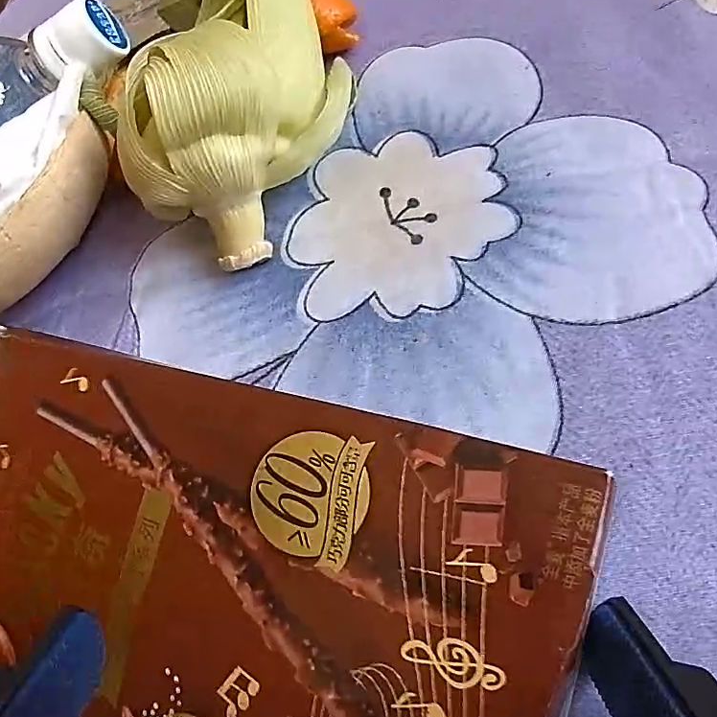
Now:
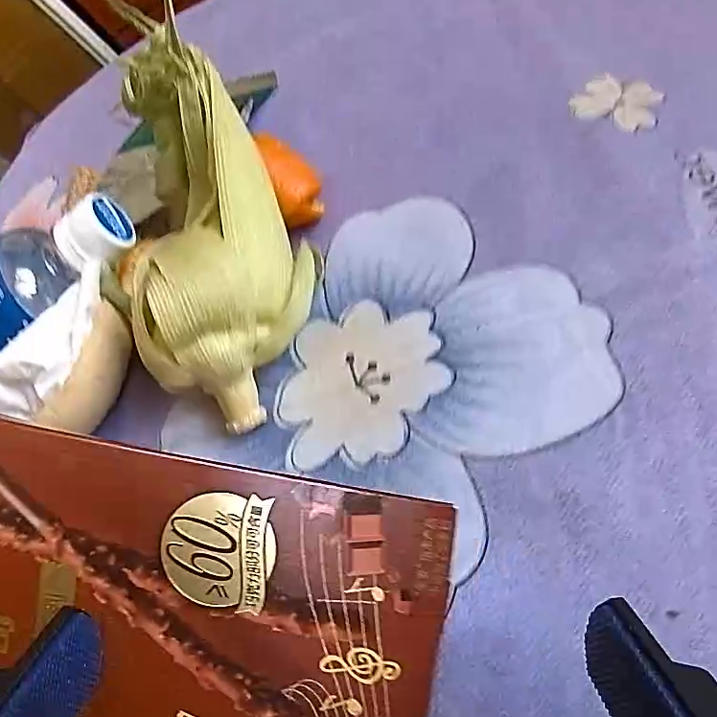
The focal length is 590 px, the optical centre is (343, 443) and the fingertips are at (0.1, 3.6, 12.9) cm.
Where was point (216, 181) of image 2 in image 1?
out of view
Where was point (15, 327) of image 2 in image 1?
out of view
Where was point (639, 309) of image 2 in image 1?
out of view
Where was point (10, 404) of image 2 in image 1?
out of view
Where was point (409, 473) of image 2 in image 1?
[464, 329]
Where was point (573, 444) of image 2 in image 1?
[669, 316]
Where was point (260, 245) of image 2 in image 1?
[291, 44]
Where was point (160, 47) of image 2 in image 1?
out of view
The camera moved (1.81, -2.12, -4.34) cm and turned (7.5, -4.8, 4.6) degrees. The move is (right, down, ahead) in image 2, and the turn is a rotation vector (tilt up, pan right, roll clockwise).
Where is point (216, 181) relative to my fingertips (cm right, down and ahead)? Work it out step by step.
Same point in image 1: out of view, so can't triangulate
Depth ≈ 19.3 cm
Right of the camera ≈ -4.6 cm
Down from the camera ≈ -9.4 cm
From the fingertips = (right, down, depth) - fingertips = (-4.6, -9.4, 19.3) - (0.1, 3.6, 12.9) = (-4.7, -13.0, 6.4) cm
If I closed now, would that point be between the fingertips? no
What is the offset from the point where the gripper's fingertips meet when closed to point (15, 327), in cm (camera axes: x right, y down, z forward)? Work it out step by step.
Same point in image 1: out of view, so can't triangulate
Depth ≈ 20.8 cm
Right of the camera ≈ -13.2 cm
Down from the camera ≈ -4.7 cm
From the fingertips = (right, down, depth) - fingertips = (-13.2, -4.7, 20.8) - (0.1, 3.6, 12.9) = (-13.3, -8.3, 7.9) cm
If I closed now, would that point be between the fingertips? no
